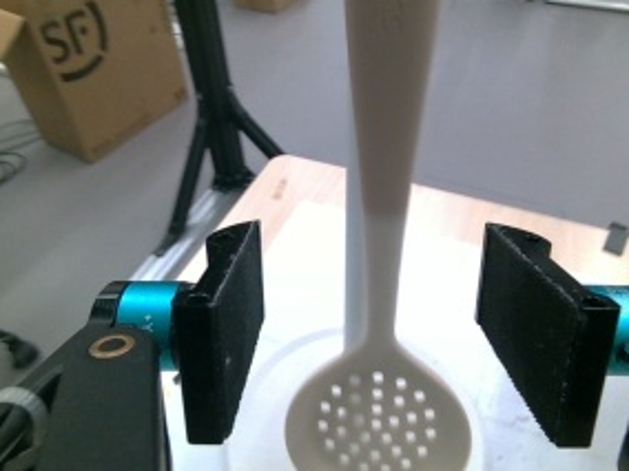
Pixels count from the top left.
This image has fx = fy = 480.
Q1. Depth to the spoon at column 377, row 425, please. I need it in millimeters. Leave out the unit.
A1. 251

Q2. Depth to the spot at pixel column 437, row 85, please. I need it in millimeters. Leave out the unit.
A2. 1997

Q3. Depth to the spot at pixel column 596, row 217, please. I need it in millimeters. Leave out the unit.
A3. 1434

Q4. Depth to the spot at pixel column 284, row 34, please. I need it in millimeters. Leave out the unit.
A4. 2377

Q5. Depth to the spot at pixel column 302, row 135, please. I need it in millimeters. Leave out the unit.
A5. 1771

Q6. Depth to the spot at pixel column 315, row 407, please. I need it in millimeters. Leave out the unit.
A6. 251

